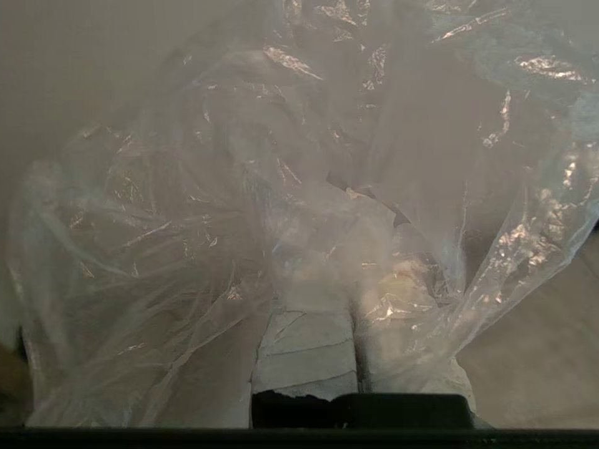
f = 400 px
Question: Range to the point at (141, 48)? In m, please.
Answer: Estimated at 0.479 m.

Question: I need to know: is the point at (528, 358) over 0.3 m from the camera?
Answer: yes

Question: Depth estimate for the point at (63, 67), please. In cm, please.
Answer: It's about 47.9 cm away.

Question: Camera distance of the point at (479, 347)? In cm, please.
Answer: Roughly 76.1 cm.

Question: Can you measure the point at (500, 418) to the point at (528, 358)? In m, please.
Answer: Close to 0.134 m.

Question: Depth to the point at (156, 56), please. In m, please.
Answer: Looks like 0.488 m.

